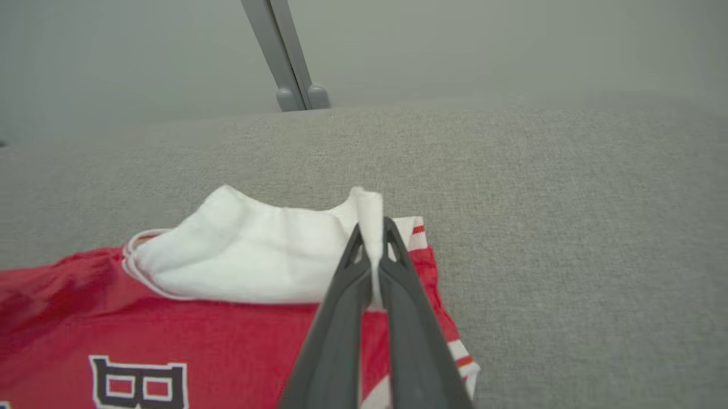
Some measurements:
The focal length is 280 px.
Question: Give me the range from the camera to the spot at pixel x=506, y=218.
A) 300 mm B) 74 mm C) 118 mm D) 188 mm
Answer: D) 188 mm

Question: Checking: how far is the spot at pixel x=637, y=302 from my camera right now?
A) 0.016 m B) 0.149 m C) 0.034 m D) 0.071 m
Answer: B) 0.149 m

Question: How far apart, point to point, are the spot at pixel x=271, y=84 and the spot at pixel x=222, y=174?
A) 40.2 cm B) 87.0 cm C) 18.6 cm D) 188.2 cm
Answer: A) 40.2 cm

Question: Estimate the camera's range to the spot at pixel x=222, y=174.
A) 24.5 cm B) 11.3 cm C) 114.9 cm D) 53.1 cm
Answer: A) 24.5 cm

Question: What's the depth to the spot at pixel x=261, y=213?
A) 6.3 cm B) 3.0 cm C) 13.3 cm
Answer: C) 13.3 cm

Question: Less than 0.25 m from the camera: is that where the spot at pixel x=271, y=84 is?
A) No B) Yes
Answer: A) No

